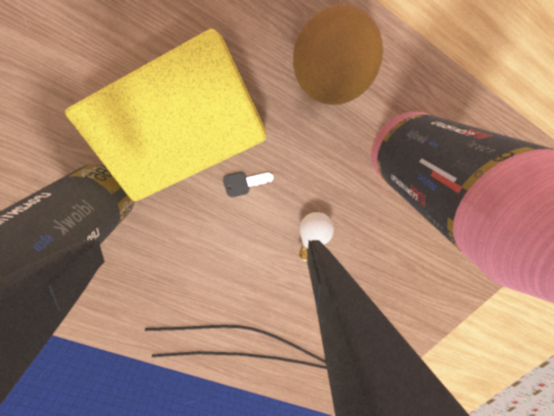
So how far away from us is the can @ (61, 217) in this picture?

approx. 6.6 inches

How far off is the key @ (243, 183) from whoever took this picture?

approx. 9.6 inches

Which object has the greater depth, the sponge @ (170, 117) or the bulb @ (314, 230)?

the bulb

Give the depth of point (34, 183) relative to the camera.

approx. 9.4 inches

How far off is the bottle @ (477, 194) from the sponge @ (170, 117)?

approx. 7.1 inches

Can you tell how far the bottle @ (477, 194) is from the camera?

approx. 4.9 inches

